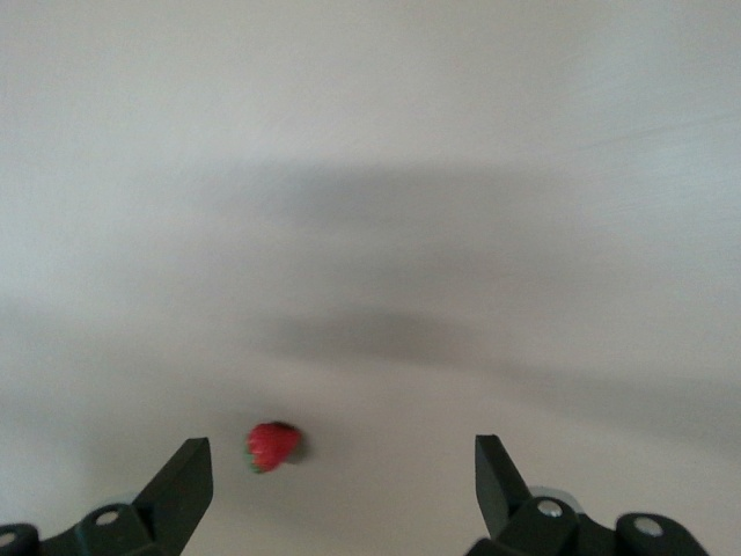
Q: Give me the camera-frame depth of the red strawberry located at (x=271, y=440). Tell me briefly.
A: Roughly 304 millimetres.
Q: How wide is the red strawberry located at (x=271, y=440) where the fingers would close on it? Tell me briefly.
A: About 30 millimetres across.
